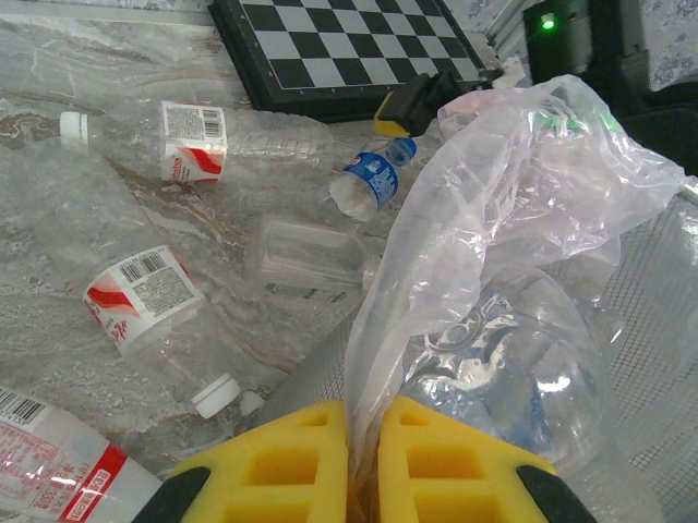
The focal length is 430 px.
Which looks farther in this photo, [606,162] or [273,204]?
[273,204]

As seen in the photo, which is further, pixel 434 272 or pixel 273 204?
pixel 273 204

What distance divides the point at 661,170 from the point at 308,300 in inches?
11.85

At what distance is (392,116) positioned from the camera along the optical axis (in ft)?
1.216

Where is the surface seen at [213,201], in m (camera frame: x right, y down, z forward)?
(-0.132, -0.057, 0.400)

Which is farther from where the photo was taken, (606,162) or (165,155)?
(165,155)

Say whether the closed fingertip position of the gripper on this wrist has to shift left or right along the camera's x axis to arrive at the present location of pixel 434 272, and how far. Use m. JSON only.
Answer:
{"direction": "right", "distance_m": 0.017}

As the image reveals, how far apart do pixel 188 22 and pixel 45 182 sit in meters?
0.266

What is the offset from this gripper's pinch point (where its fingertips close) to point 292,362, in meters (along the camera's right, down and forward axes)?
(-0.054, 0.052, 0.277)

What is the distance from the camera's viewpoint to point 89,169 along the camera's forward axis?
1.055ft

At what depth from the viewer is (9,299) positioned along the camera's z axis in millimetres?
303

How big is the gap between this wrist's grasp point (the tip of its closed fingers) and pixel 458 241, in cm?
4.8

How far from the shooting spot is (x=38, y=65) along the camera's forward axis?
1.255ft

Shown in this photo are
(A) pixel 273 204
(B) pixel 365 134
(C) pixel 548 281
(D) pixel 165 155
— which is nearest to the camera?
(C) pixel 548 281

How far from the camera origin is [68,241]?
300 millimetres

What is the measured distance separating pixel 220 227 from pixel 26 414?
0.668ft

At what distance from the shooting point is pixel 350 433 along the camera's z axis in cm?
7.7

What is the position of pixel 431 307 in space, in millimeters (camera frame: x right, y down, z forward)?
(17, 10, 97)

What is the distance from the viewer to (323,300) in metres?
0.381

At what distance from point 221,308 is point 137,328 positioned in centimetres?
9.0

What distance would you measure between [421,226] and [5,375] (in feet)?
1.053

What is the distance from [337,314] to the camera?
40.7cm

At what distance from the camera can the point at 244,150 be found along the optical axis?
14.63 inches

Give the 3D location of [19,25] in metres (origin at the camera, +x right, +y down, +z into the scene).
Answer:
(-0.308, -0.218, 0.390)

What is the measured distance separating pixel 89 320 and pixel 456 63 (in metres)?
0.544

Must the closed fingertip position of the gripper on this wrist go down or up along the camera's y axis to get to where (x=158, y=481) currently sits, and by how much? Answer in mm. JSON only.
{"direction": "down", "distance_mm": 110}

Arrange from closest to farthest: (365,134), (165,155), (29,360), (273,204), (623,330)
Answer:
(623,330), (29,360), (165,155), (273,204), (365,134)
